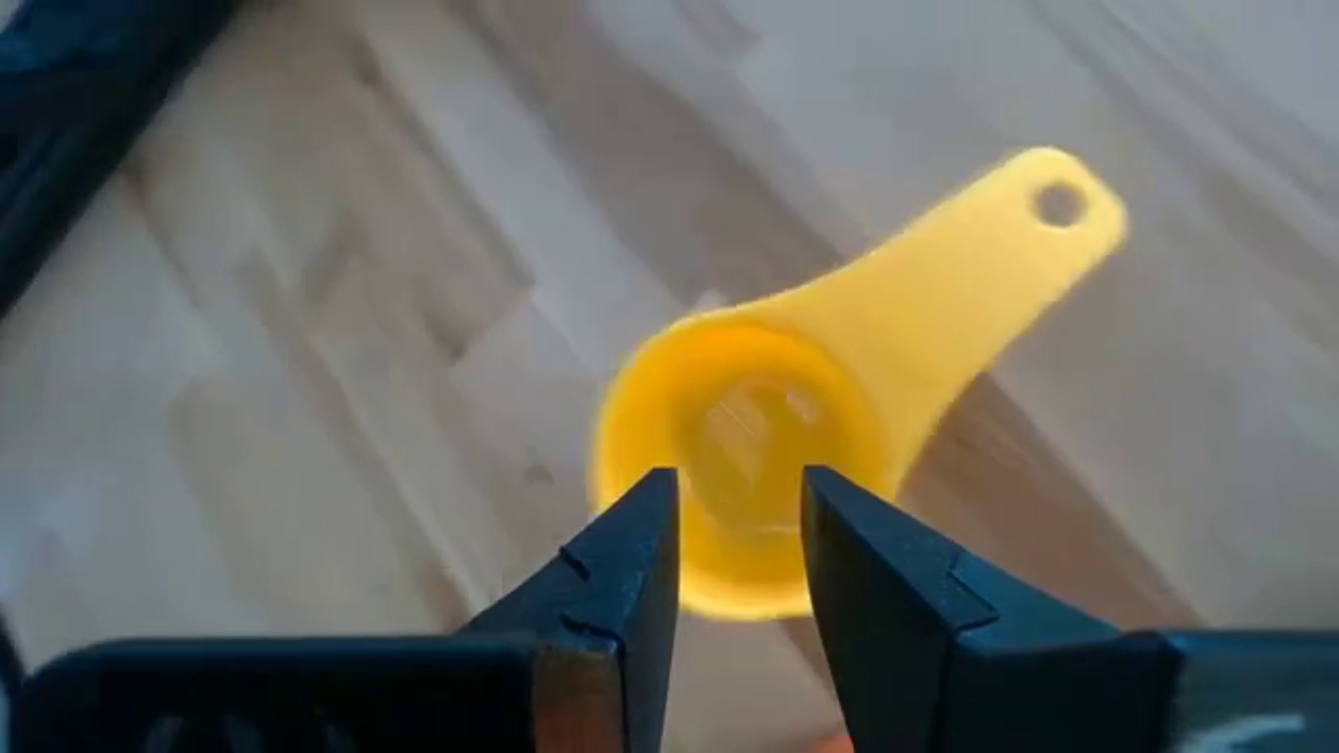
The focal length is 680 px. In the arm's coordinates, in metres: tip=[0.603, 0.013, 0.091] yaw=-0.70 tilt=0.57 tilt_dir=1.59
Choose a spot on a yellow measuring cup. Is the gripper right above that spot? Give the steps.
Yellow measuring cup: at (810, 377)
Spot straight below the gripper: (843, 461)
Offset right in the image: about -0.003 m
Offset up in the image: about 0.022 m
Image right, in the arm's axes = (cos(yaw), sin(yaw)) = (cos(-0.70), sin(-0.70)) = (0.765, -0.644)
Image up, in the arm's axes = (-sin(yaw), cos(yaw)) = (0.644, 0.765)
Move = offset right * image right + offset up * image up = -0.003 * (0.765, -0.644) + 0.022 * (0.644, 0.765) = (0.012, 0.019) m
New position = tip + move = (0.603, 0.013) + (0.012, 0.019) = (0.615, 0.032) m
Distance to move = sqrt(0.012^2 + 0.019^2) = 0.022 m
Lined up (within 0.02 m)? 0.022 >= 0.02, so no
